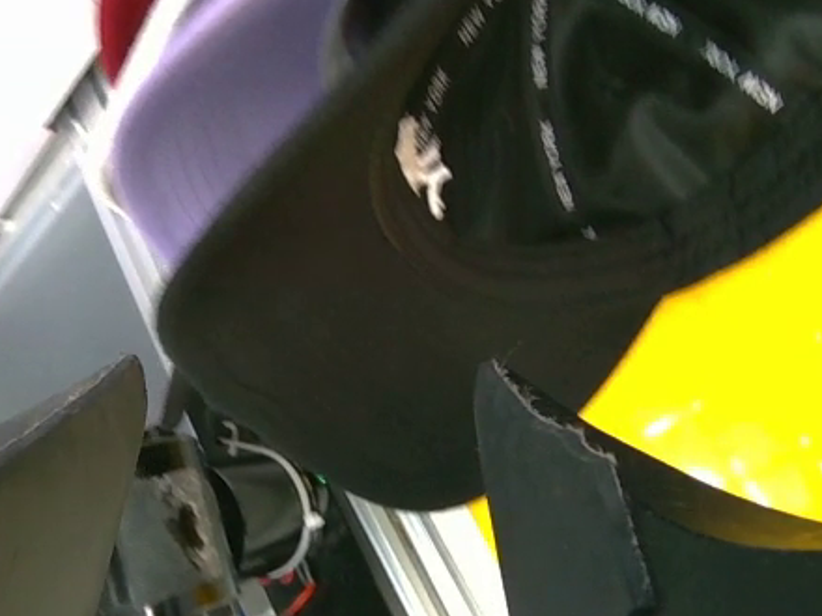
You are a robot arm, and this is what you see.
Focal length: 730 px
Question: How far forward of the tool tip is the black cap at (357, 346), along the tool axis? Measure in cm.
Answer: 5.4 cm.

Question: Would the gripper have to move left or right to meet the black cap at (357, 346)?
Answer: Right.

